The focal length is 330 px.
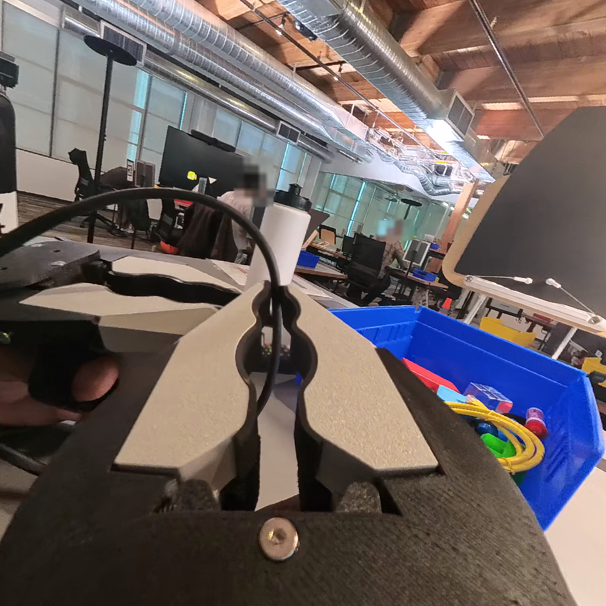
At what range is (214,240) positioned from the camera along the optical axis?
233.5cm

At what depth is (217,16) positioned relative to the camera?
415.4 centimetres

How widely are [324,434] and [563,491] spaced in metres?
0.219

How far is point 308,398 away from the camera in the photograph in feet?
0.258

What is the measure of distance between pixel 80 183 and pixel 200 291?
16.469 ft

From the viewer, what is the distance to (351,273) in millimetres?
4554

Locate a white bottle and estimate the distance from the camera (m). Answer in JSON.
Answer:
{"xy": [281, 237], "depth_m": 0.500}

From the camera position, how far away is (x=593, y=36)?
3.502 meters

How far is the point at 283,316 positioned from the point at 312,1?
335.4cm

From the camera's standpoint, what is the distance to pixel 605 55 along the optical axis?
3.703 metres

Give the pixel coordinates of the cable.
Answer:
(159, 192)

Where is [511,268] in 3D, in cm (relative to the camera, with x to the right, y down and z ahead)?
(37.0, -5.7, 61.7)

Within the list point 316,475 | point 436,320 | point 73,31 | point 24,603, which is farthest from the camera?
point 73,31

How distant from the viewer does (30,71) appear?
15.736 ft

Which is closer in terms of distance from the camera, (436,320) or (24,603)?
(24,603)

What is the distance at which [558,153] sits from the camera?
656 mm

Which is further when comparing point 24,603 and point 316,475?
point 316,475

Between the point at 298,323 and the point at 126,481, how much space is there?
2.52 inches

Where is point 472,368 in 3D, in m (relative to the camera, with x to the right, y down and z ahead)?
(0.241, 0.097, 0.485)

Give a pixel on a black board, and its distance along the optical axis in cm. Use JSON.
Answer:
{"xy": [584, 212], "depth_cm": 58.3}
